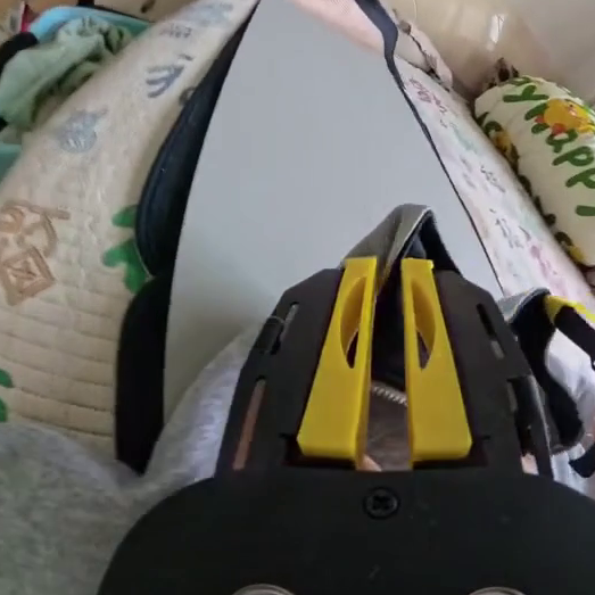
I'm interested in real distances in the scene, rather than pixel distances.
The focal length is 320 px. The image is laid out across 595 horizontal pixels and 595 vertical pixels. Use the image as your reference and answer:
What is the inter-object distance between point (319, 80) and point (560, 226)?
1.131 meters

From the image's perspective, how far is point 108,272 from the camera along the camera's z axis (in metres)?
0.203

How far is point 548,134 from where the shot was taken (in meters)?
0.919

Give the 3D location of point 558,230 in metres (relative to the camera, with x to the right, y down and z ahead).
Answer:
(1.038, -0.250, 0.973)

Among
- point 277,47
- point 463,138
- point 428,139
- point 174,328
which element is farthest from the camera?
point 463,138

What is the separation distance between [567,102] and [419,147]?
109.6 cm

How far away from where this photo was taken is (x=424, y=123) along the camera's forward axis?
69.8 centimetres

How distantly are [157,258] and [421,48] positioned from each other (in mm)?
1367

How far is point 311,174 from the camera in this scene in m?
0.335

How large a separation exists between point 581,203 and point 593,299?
0.396 meters

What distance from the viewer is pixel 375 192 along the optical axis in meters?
0.386

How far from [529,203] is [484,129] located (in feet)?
1.536

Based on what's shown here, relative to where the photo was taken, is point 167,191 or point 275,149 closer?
point 167,191

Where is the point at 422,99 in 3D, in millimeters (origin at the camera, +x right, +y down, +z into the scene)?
(373, -635, 838)

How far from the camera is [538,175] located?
989 mm

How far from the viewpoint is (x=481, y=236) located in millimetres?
511

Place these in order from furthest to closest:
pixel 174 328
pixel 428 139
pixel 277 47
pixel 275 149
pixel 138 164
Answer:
pixel 428 139
pixel 277 47
pixel 275 149
pixel 138 164
pixel 174 328

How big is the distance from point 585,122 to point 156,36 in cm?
155.2

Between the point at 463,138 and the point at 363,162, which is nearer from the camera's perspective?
the point at 363,162

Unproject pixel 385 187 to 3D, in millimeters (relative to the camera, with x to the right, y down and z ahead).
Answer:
(116, -151, 409)

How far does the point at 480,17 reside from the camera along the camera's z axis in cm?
107.3

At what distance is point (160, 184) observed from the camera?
0.243 m

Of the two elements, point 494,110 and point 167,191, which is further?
point 494,110
